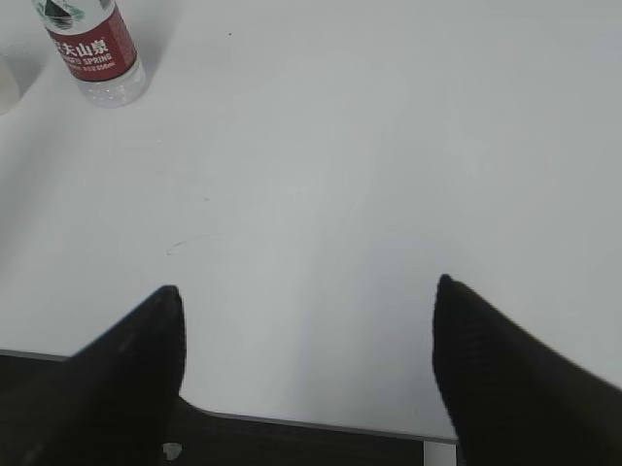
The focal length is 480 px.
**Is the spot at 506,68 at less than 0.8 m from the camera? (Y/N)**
Y.

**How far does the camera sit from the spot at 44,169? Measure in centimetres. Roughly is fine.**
42 cm.

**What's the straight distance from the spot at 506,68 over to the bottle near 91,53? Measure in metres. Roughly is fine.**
0.38 m.

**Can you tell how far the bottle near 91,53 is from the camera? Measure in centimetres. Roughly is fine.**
41 cm.

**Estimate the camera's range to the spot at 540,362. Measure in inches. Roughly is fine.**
3 in.

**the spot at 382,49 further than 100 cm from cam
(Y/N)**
N.

